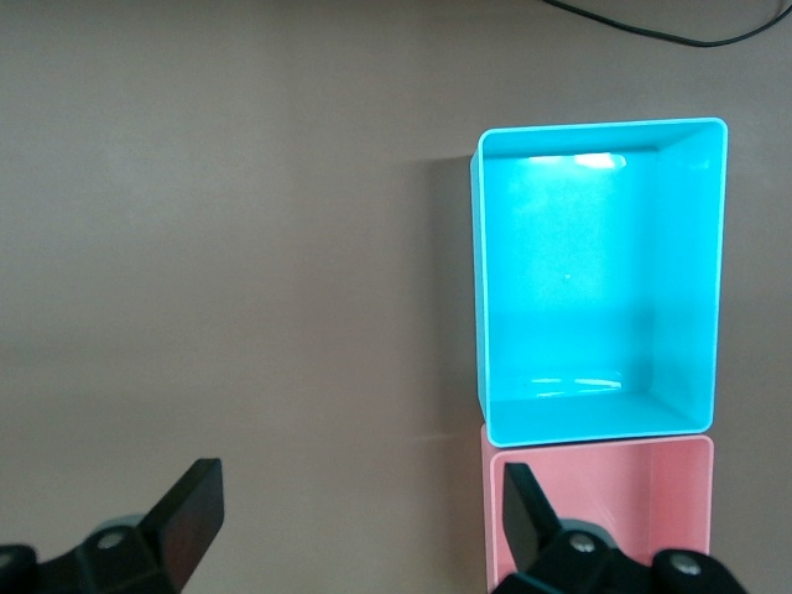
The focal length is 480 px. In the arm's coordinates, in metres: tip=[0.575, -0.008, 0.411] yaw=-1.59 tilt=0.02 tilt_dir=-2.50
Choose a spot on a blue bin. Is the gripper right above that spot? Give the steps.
Blue bin: pixel (484, 298)
Where the gripper would land: (382, 304)
Gap right in the picture ≈ 0.101 m
Gap up in the picture ≈ 0.019 m
Picture right, in the arm's axes = (cos(yaw), sin(yaw)) = (cos(-1.59), sin(-1.59)) = (-0.019, -1.000)
Picture up, in the arm's axes = (-sin(yaw), cos(yaw)) = (1.000, -0.019)
Move = gap right × picture right + gap up × picture up = 0.101 × (-0.019, -1.000) + 0.019 × (1.000, -0.019) = (0.017, -0.101) m
Goal = tip + move = (0.575, -0.008) + (0.017, -0.101) = (0.592, -0.109) m
Length of the move = √(0.017² + (-0.101)²) = 0.102 m
Lined up (within 0.02 m)? 0.102 ≥ 0.02, so no
